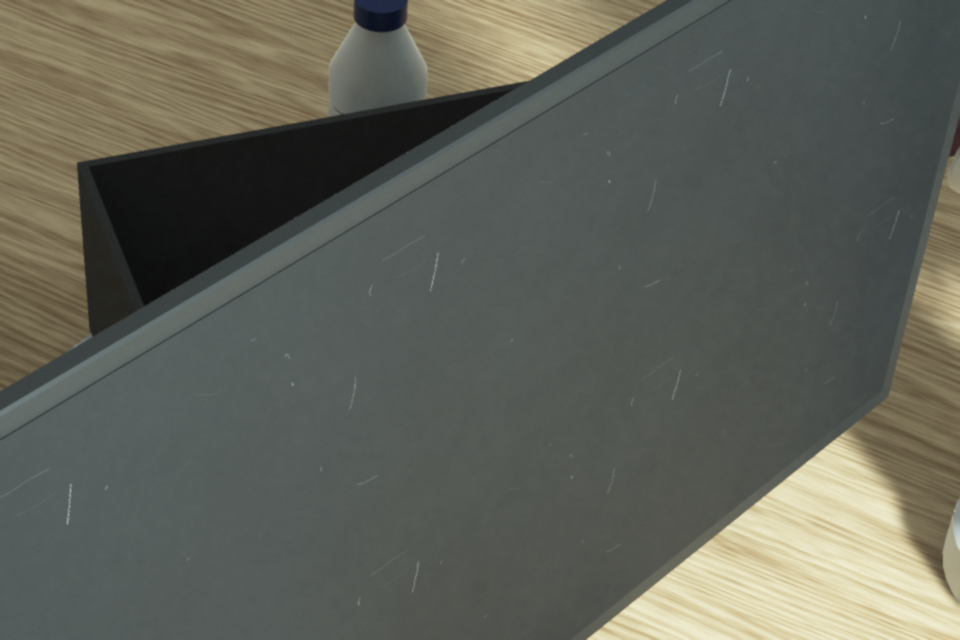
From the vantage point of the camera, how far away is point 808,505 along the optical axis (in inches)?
48.04

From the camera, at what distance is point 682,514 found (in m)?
1.012

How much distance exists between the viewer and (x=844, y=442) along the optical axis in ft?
4.124

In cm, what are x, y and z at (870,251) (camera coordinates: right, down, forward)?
(17.4, -3.0, 101.6)

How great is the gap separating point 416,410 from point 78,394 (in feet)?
0.567

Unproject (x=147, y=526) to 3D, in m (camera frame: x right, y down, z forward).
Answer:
(-0.102, 0.063, 0.701)

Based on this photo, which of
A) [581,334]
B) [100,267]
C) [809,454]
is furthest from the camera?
[100,267]

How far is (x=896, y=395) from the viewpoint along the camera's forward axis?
1.287 m

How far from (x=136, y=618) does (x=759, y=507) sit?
0.557m

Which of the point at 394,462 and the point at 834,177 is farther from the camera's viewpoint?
the point at 834,177

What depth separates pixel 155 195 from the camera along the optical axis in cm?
123.4

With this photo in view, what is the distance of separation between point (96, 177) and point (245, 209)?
92 mm

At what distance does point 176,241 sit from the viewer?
1261 millimetres

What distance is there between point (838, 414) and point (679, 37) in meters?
0.349

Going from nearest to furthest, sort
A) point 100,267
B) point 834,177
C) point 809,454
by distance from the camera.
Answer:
point 834,177, point 809,454, point 100,267

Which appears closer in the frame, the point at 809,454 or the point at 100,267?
the point at 809,454

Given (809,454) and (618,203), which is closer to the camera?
(618,203)

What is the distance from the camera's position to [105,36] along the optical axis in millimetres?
1493

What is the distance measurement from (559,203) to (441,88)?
27.43 inches

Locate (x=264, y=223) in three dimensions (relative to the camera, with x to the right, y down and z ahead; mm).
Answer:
(-120, -54, 1276)

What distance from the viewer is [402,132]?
1269mm

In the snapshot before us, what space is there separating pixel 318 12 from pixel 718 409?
0.634 meters

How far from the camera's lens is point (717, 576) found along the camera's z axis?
1179 millimetres
